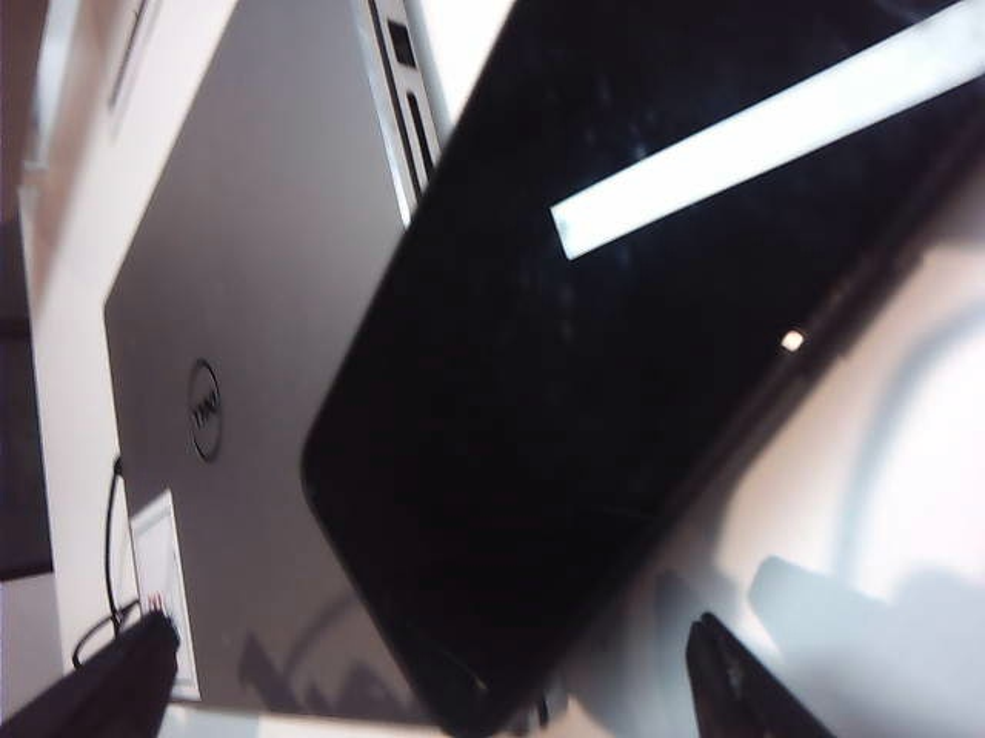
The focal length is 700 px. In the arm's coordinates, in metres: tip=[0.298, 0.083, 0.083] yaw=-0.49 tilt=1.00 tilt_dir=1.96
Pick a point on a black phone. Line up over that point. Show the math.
Black phone: at (539, 392)
Where the gripper would land: (591, 598)
Offset right in the image ≈ -0.011 m
Offset up in the image ≈ 0.034 m
Image right, in the arm's axes = (cos(yaw), sin(yaw)) = (cos(-0.49), sin(-0.49)) = (0.882, -0.471)
Image up, in the arm's axes = (-sin(yaw), cos(yaw)) = (0.471, 0.882)
Move = offset right × image right + offset up × image up = -0.011 × (0.882, -0.471) + 0.034 × (0.471, 0.882) = (0.006, 0.035) m
Target = tip + move = (0.298, 0.083) + (0.006, 0.035) = (0.304, 0.118) m
Distance to move = √(0.006² + 0.035²) = 0.036 m
Already lined up (within 0.02 m)? 0.036 ≥ 0.02, so no
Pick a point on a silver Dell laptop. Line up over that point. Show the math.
Silver Dell laptop: at (293, 183)
Where the gripper would land: (591, 598)
Offset right in the image ≈ -0.120 m
Offset up in the image ≈ 0.093 m
Image right, in the arm's axes = (cos(yaw), sin(yaw)) = (cos(-0.49), sin(-0.49)) = (0.882, -0.471)
Image up, in the arm's axes = (-sin(yaw), cos(yaw)) = (0.471, 0.882)
Move = offset right × image right + offset up × image up = -0.120 × (0.882, -0.471) + 0.093 × (0.471, 0.882) = (-0.062, 0.139) m
Target = tip + move = (0.298, 0.083) + (-0.062, 0.139) = (0.236, 0.222) m
Distance to move = √((-0.062)² + 0.139²) = 0.152 m
Already lined up (within 0.02 m)? 0.152 ≥ 0.02, so no
